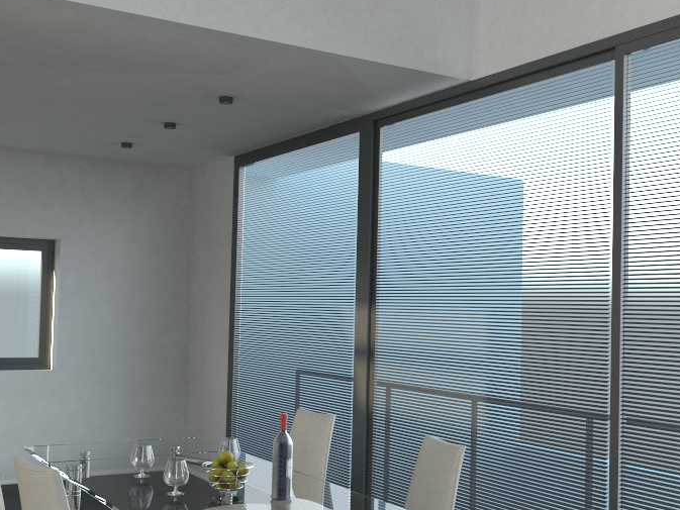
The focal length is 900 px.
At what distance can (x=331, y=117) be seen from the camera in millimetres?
5777

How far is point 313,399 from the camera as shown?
19.9 ft

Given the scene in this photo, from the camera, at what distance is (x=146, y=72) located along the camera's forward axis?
4.77m

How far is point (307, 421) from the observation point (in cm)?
440

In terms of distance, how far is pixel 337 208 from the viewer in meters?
5.91

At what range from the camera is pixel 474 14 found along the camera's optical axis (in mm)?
4786

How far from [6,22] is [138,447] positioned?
1962 mm

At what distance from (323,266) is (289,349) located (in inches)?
29.8

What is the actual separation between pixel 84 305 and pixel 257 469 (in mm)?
3976

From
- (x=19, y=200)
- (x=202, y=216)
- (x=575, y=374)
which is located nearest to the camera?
(x=575, y=374)

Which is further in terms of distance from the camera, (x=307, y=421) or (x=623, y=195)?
(x=307, y=421)

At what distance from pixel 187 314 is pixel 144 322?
40 centimetres

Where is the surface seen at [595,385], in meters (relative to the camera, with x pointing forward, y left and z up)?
(3.92, -1.12, -0.57)

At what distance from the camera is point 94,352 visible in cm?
757

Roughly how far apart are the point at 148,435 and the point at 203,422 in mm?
568

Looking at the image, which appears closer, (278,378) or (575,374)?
(575,374)

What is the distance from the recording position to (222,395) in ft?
23.9

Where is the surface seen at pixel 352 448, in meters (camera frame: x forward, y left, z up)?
(5.58, -0.08, -1.21)

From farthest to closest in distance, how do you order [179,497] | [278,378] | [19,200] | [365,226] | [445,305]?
1. [19,200]
2. [278,378]
3. [365,226]
4. [445,305]
5. [179,497]

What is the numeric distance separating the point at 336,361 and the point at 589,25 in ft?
8.88

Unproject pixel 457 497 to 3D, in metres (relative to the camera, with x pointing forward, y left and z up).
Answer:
(4.67, -0.61, -1.27)

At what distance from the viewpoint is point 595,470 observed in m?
3.89

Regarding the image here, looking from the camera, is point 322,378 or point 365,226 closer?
point 365,226
